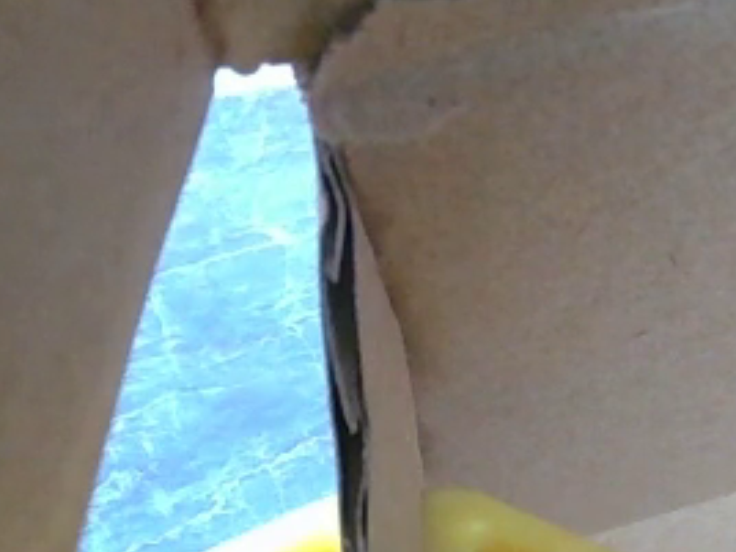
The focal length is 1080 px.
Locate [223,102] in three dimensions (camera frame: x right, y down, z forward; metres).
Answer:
(-0.059, -0.071, 0.440)

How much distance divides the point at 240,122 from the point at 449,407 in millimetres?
343

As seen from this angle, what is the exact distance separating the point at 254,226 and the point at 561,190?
299 millimetres

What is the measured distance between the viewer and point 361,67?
6.8cm

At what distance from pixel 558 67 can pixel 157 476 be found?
0.799ft

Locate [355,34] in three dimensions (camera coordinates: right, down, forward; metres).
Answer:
(-0.001, -0.015, 0.067)

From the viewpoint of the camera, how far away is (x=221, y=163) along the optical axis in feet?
1.33

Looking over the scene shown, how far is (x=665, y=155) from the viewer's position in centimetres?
7.8

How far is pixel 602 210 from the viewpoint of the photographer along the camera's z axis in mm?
81

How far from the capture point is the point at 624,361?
0.10 meters

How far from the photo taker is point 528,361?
3.66 inches

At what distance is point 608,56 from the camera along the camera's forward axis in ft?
0.23

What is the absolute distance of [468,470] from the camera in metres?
0.10

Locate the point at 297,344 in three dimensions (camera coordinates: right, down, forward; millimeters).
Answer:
(-20, 19, 323)

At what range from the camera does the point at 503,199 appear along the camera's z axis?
0.08m

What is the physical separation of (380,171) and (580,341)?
0.03 m
